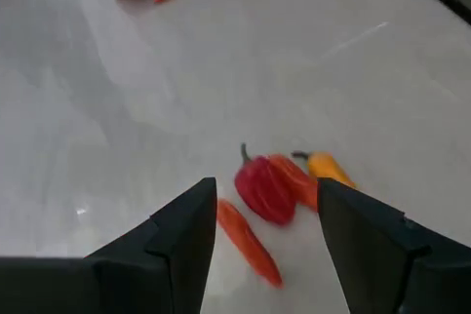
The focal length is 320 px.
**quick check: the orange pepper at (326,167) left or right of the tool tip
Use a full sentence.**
With respect to the fingers, the orange pepper at (326,167) is located on the right.

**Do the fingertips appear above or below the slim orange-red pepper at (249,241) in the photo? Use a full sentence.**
The fingertips appear above the slim orange-red pepper at (249,241) in the photo.

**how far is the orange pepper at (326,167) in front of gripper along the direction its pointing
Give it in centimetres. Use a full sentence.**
Counting only the direction the gripper points, the orange pepper at (326,167) is ahead of the jaw tips by 6.6 centimetres.

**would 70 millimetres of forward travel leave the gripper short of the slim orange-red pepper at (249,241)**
nope

